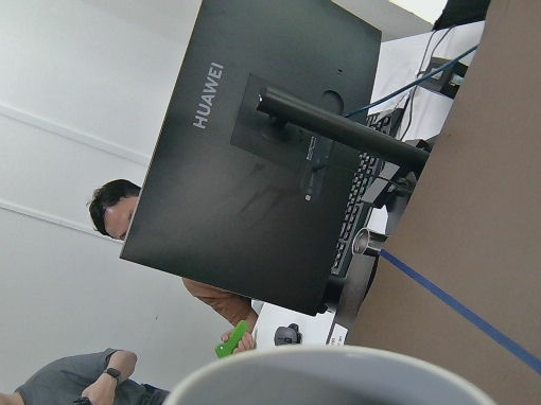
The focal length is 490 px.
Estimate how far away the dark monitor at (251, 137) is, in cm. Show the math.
Actual span ≈ 31.7 cm
Edges: (166, 113), (356, 168)
Span in pixels = √((356 − 166)² + (168 − 113)²) = 198 px
Distance = focal length × actual span ÷ span in pixels = 490 × 31.7 ÷ 198 = 78.4 cm
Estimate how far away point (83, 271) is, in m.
2.527
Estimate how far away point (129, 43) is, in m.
2.290
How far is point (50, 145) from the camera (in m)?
2.326
